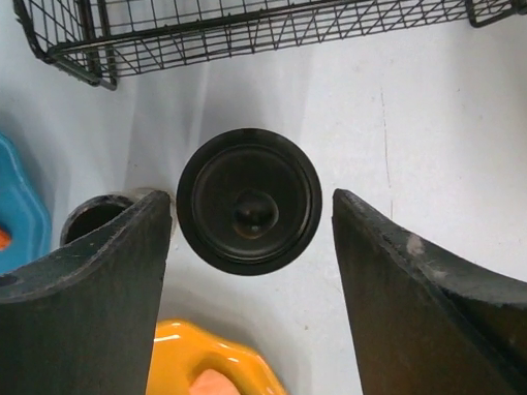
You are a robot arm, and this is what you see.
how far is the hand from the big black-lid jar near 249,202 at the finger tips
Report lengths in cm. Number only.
3.1

